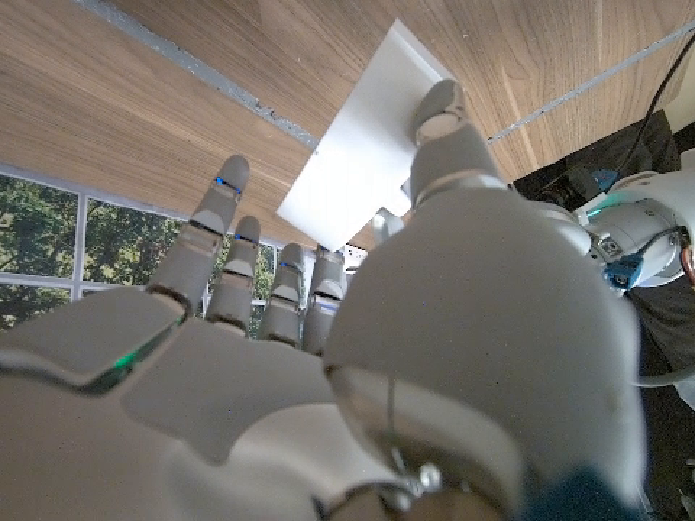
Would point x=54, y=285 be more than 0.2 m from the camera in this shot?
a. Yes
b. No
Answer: a
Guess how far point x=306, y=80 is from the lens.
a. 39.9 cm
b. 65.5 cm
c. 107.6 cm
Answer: a
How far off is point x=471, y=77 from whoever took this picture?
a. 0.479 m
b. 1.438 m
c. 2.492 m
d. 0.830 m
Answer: a
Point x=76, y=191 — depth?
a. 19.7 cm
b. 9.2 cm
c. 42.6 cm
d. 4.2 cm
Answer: c
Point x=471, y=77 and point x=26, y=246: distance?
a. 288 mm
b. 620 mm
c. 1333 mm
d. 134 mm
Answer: b
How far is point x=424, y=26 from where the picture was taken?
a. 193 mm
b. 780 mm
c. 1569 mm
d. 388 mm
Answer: d
